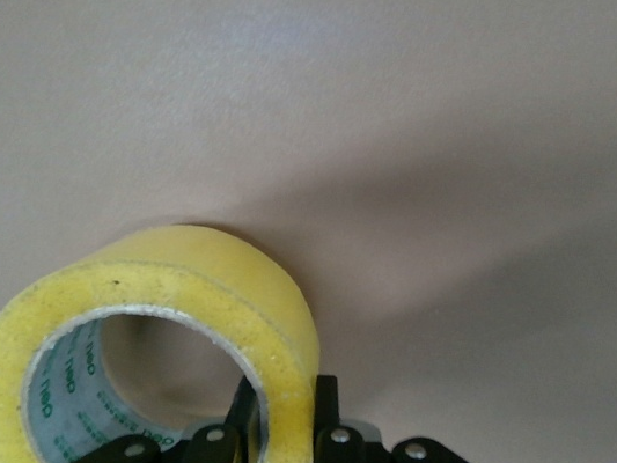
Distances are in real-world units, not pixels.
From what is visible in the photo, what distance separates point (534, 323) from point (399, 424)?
0.077 m

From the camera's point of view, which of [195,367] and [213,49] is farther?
[195,367]

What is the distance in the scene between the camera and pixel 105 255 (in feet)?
0.452

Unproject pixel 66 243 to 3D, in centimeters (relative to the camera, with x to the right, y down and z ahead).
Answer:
(-11.1, 0.6, 20.7)

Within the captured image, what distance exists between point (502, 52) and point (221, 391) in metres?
0.186

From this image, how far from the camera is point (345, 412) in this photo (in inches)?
8.25

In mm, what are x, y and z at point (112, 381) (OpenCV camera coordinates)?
(-83, 64, 190)

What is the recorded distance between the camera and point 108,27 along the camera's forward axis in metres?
0.183

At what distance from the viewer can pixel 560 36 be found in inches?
6.42

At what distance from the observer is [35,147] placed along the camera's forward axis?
19.8 cm

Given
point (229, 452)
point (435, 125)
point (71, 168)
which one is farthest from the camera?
point (71, 168)

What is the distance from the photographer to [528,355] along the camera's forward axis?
192 millimetres

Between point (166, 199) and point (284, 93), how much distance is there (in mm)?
69

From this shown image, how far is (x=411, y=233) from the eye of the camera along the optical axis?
0.611 ft

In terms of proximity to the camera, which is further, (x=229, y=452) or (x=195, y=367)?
(x=195, y=367)

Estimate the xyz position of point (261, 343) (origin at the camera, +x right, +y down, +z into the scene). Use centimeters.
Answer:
(-1.4, 3.3, 13.3)

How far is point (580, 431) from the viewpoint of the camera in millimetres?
197

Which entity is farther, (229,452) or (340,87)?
(340,87)

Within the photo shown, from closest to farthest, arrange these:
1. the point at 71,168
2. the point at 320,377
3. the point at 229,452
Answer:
the point at 229,452 < the point at 320,377 < the point at 71,168

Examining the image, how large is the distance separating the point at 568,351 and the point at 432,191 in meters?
0.093

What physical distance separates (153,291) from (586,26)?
0.578 ft

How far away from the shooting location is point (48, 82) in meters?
0.191

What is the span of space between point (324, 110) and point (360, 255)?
2.43 inches
